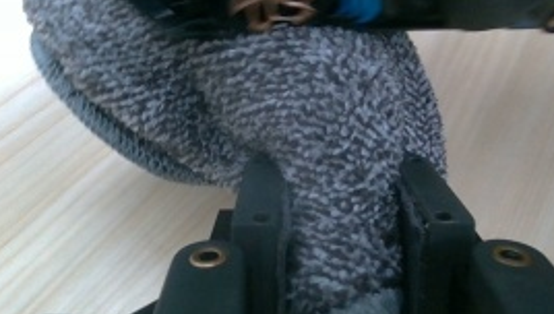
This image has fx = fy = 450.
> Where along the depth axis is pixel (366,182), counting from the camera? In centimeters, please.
8.8
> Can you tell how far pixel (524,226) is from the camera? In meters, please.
0.196
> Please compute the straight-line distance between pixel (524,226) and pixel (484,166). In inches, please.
1.3
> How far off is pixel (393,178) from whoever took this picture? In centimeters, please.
9.1
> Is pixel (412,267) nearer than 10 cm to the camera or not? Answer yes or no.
yes
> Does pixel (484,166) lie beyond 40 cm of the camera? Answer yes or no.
no
